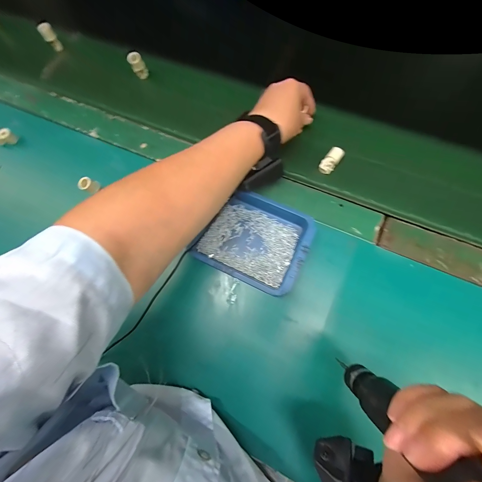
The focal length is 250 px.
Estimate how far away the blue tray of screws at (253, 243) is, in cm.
34.9
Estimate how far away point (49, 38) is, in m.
0.46
